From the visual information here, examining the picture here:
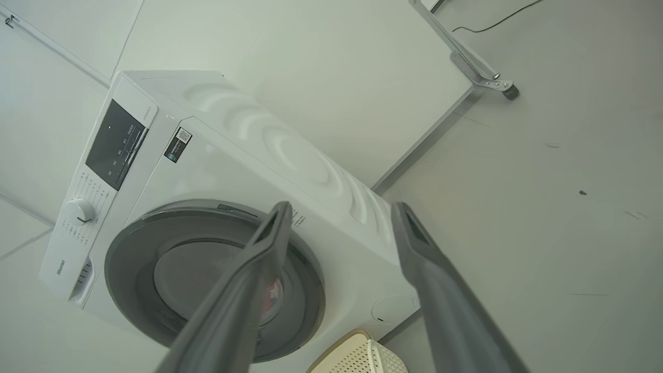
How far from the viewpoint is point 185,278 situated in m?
0.607

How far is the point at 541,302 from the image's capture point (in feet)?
1.499

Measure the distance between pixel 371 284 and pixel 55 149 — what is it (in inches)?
53.95

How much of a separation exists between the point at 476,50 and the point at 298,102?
3.368 ft

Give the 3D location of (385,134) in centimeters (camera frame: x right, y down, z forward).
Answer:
(23.1, -21.1, 106.4)

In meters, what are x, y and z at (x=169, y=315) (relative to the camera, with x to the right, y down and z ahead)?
(-0.394, 0.320, 0.619)

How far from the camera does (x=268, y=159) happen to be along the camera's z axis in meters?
0.535

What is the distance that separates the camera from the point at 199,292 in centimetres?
62.2

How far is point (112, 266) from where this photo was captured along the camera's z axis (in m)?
0.495

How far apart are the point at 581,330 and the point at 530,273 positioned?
129 mm

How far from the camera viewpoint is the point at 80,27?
837 millimetres

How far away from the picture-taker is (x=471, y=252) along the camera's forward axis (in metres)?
0.647

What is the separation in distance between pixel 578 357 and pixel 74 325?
164.5cm

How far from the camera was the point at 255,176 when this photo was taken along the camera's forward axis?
466 millimetres

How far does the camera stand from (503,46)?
3.655 ft

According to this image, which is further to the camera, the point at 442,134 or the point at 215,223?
the point at 442,134

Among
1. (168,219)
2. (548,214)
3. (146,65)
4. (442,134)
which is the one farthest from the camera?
(442,134)

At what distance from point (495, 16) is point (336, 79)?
1.101 meters

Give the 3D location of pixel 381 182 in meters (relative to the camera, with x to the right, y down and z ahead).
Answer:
(0.236, -0.012, 1.162)

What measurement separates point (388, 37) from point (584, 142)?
0.663 m

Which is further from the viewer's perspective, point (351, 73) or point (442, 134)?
point (442, 134)

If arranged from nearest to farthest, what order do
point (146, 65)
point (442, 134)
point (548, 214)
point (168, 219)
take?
point (168, 219)
point (548, 214)
point (146, 65)
point (442, 134)

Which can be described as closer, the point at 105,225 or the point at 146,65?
the point at 105,225
